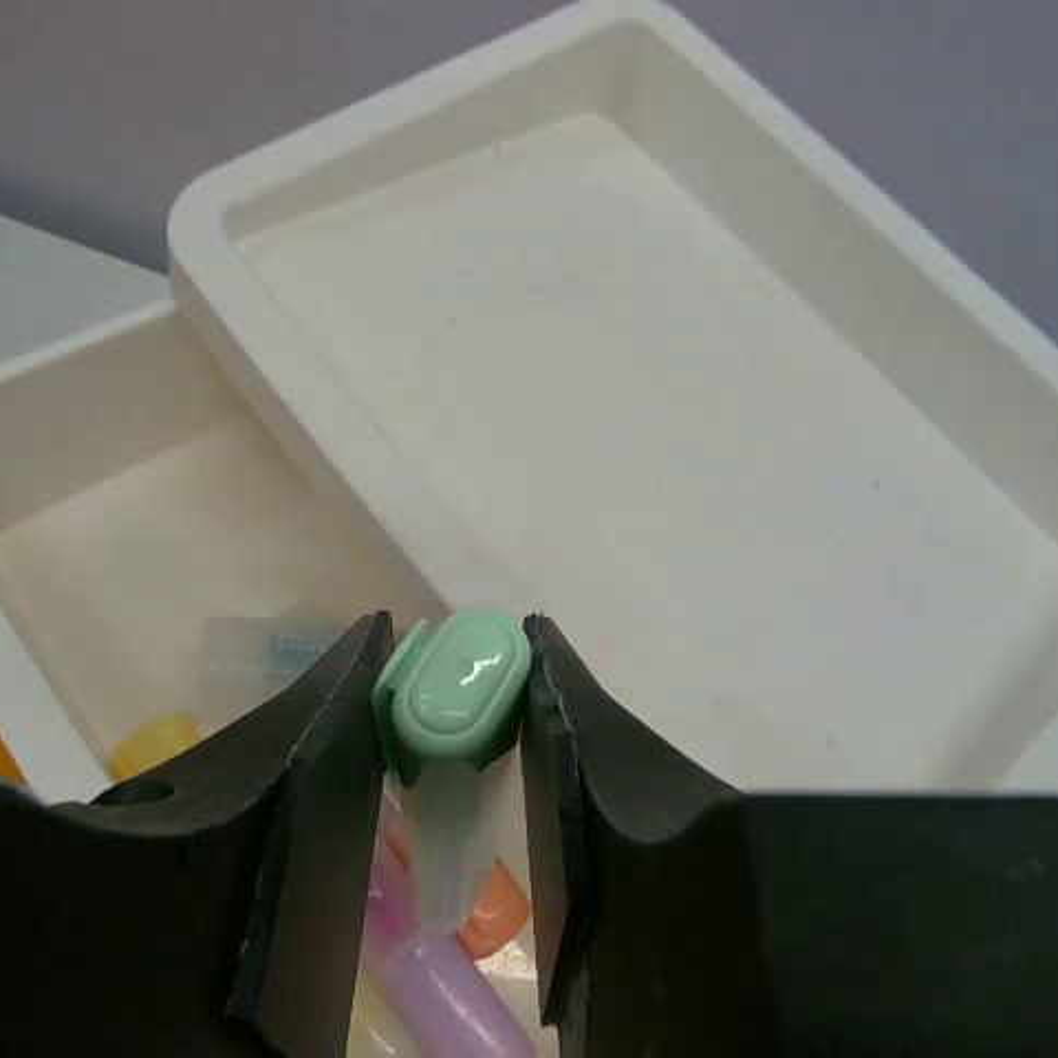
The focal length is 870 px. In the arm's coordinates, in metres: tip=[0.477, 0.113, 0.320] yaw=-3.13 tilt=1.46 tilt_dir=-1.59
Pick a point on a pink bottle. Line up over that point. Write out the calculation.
Pink bottle: at (435, 986)
Spot straight below the gripper: (408, 740)
Gap right in the image ≈ 0.020 m
Gap up in the image ≈ -0.043 m
Image right, in the arm's axes = (cos(yaw), sin(yaw)) = (cos(-3.13), sin(-3.13)) = (-1.000, -0.012)
Image up, in the arm's axes = (-sin(yaw), cos(yaw)) = (0.012, -1.000)
Move = gap right · image right + gap up · image up = 0.020 · (-1.000, -0.012) + (-0.043) · (0.012, -1.000) = (-0.021, 0.043) m
Target = tip + move = (0.477, 0.113) + (-0.021, 0.043) = (0.456, 0.156) m
Length of the move = √((-0.021)² + 0.043²) = 0.048 m
Lined up to begin with (within 0.02 m)? 0.048 ≥ 0.02, so no
